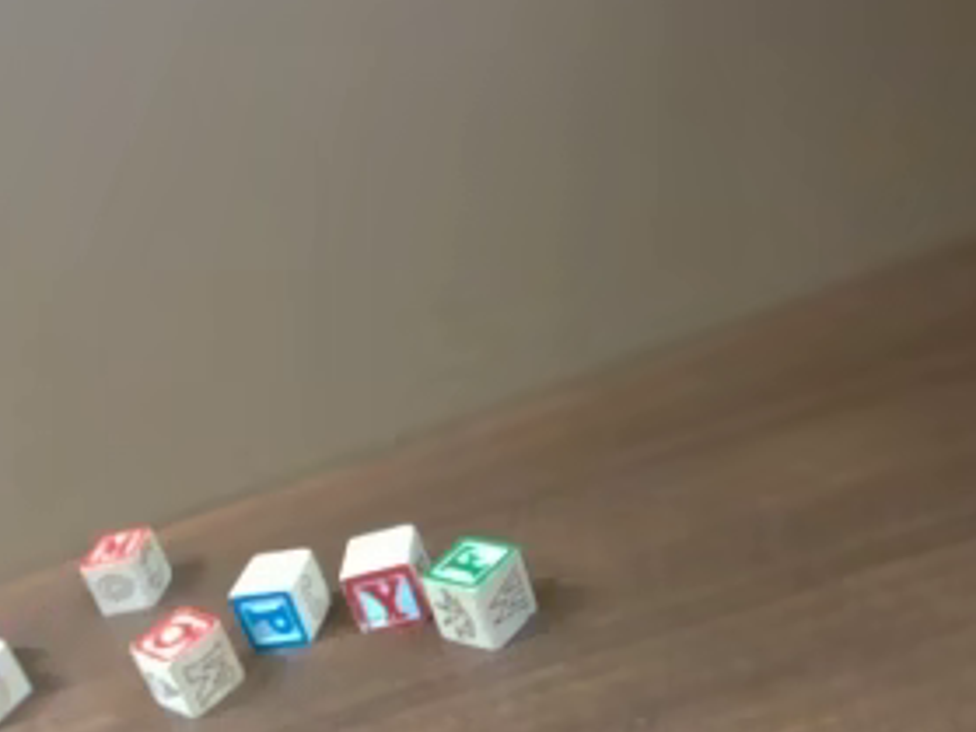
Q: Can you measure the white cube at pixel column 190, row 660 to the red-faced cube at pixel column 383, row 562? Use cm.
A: 8.7 cm
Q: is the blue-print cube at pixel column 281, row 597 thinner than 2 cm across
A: No
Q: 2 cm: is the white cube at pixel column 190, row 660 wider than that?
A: Yes
